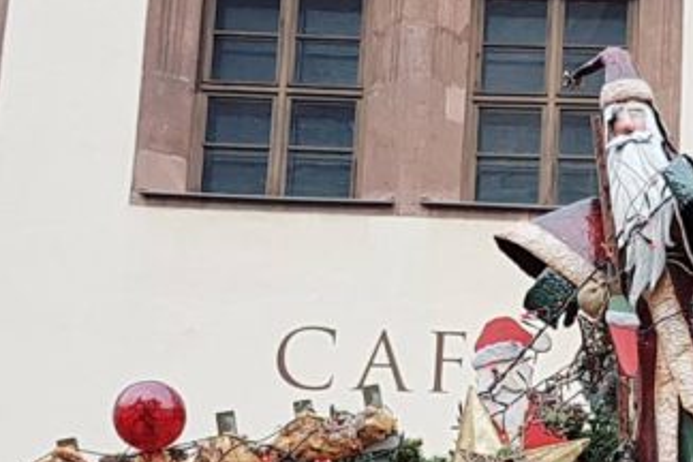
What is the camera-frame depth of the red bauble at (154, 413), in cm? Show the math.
Edges: (111, 417), (186, 417)
Physical size across the view ≈ 30.6 cm
Apparent size = 186 - 111 = 75 px
Focal length ≈ 2400 px
Distance = focal length × physical size / apparent size = 2400 × 30.6 / 75 = 979.2 cm
